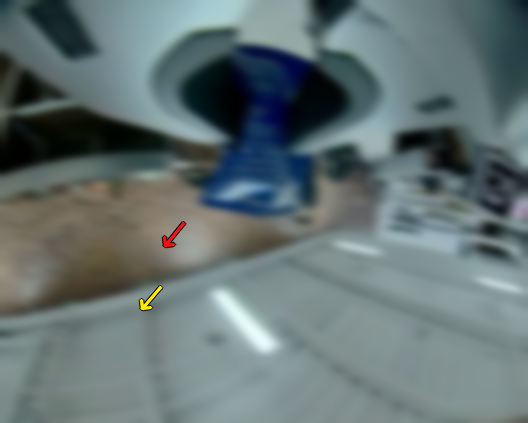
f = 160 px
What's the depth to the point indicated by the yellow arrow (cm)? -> 245 centimetres
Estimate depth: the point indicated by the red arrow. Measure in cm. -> 296 centimetres
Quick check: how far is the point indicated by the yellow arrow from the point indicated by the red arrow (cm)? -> 143 centimetres
